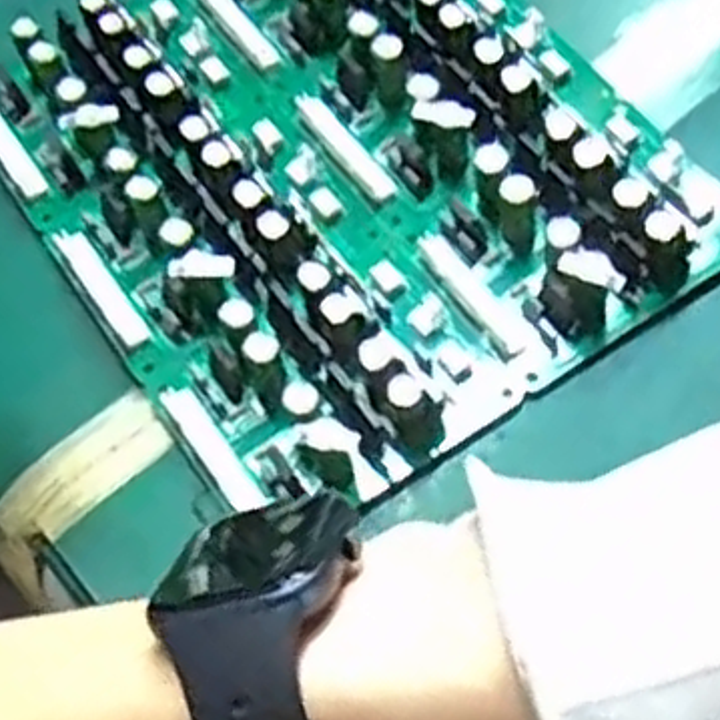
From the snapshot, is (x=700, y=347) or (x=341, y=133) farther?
(x=341, y=133)

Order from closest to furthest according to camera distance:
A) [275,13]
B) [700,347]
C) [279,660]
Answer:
[279,660], [700,347], [275,13]

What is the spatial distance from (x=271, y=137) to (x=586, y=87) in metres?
0.102

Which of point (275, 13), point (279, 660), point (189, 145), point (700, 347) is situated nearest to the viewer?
point (279, 660)

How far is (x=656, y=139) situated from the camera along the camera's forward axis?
15.08 inches

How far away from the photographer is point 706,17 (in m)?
0.411

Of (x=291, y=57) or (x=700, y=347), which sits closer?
(x=700, y=347)

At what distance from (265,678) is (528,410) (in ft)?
0.465

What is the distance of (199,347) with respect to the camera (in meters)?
0.357

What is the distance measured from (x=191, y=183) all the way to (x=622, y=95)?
0.456 ft

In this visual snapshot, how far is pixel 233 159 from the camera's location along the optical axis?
0.378 meters

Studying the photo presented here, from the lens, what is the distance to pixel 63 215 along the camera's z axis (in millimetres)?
396

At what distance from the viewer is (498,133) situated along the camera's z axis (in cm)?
37.3

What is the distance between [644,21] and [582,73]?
0.036 meters

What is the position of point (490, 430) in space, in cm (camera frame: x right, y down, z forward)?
(3.6, 2.0, 33.8)

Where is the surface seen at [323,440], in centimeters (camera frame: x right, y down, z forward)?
(-0.9, 2.1, 32.2)

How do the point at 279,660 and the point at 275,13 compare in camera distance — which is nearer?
the point at 279,660

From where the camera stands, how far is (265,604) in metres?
0.223

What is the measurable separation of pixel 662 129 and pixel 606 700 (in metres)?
0.223

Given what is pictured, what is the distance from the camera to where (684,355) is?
34.5 centimetres

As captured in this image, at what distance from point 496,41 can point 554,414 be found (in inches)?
4.95

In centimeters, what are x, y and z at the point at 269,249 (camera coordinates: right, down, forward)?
(-2.6, -3.2, 36.1)

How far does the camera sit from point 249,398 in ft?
1.137
